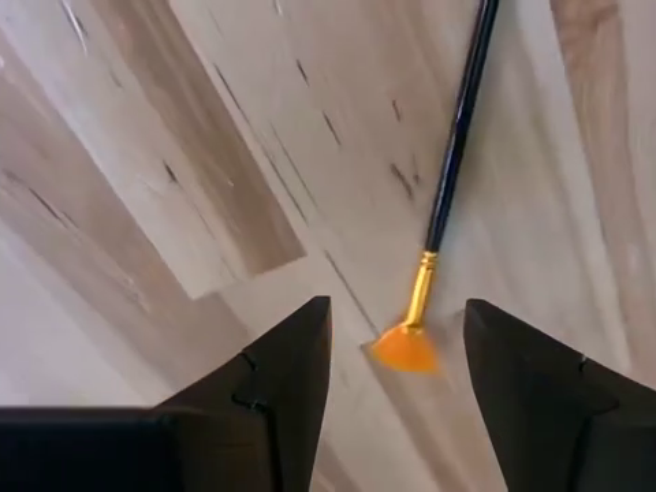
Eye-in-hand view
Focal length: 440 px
distance from camera to the paintbrush near <453, 157> (centimeters) = 12.3
depth difference (the point at <310, 279> farther than the point at <617, 429>) (centimeters) = 9.3
depth to the point at <25, 327> (centimeters) = 16.1
greater camera distance (the point at <615, 146>, the point at <450, 386>) = point at <450, 386>
farther of the point at <484, 465> and the point at <306, 38> = point at <484, 465>
